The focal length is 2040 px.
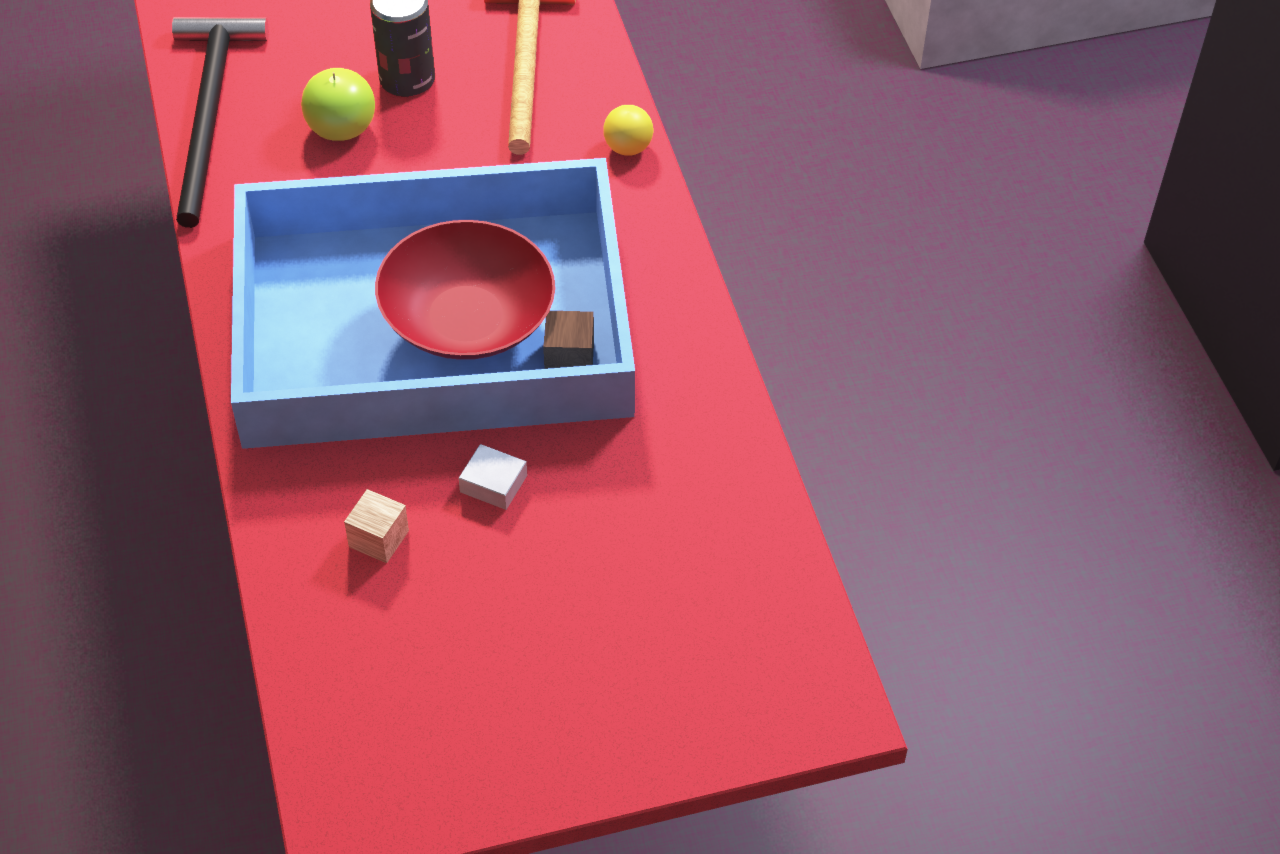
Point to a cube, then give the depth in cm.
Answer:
[376,526], 195.4 cm

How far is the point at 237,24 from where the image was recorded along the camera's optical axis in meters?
2.414

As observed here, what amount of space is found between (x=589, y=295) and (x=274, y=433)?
0.374 m

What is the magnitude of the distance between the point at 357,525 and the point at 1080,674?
3.992ft

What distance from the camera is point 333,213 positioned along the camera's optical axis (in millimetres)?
2220

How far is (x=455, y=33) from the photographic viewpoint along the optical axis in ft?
8.022

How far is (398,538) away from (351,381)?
212 millimetres

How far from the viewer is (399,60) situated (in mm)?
2327

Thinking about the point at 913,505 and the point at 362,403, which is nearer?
the point at 362,403

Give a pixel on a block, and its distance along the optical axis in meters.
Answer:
[568,339], 2.086 meters

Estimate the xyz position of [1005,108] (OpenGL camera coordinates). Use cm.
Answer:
(61.8, 53.8, -344.3)

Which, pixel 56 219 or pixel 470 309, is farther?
pixel 56 219

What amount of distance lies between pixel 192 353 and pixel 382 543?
4.092ft

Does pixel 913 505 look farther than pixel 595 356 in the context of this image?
Yes

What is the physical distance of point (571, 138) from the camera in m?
2.338

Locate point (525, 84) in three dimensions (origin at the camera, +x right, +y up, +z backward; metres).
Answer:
(-0.132, 0.396, -2.356)

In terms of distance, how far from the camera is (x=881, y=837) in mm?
2619

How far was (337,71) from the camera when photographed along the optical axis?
7.527 ft

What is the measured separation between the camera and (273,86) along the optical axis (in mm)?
2386
